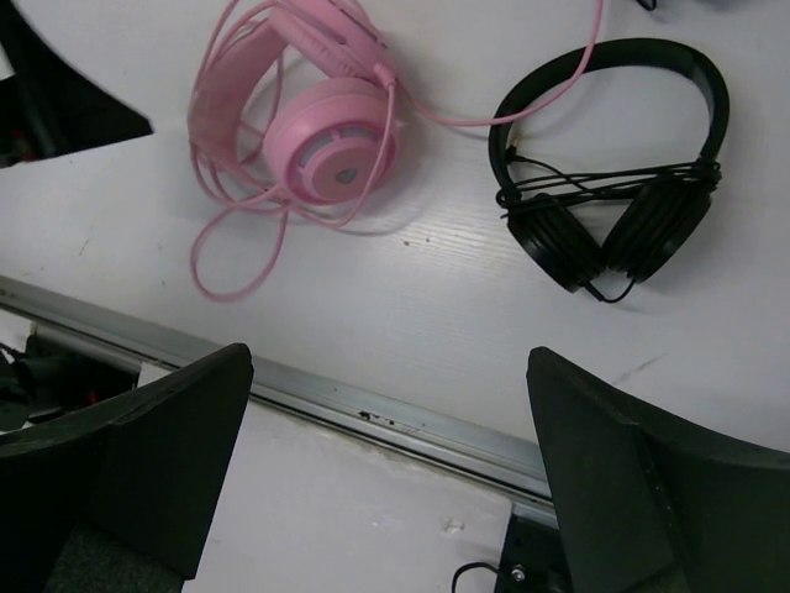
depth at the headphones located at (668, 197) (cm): 27.5
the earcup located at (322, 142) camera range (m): 0.338
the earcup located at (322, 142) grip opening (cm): 7.6
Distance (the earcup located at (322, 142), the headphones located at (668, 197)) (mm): 223
